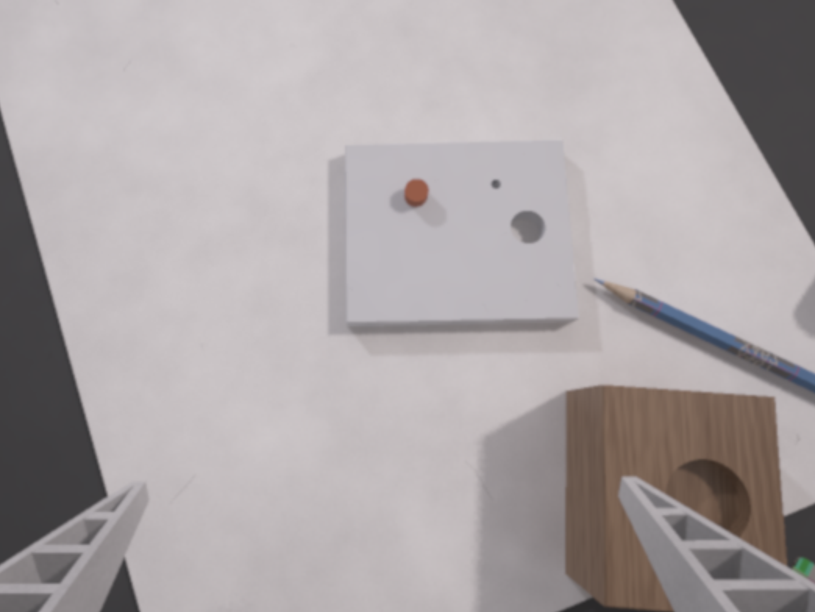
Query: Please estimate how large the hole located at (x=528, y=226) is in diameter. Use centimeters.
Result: 1.5
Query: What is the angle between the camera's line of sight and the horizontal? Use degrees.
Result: 78
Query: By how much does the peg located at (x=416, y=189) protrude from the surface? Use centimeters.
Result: 0.7
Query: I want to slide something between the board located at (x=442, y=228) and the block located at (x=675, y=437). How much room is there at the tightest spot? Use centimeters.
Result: 2.9
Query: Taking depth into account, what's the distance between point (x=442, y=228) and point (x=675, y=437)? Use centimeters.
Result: 11.7
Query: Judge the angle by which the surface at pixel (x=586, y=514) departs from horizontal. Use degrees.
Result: 90
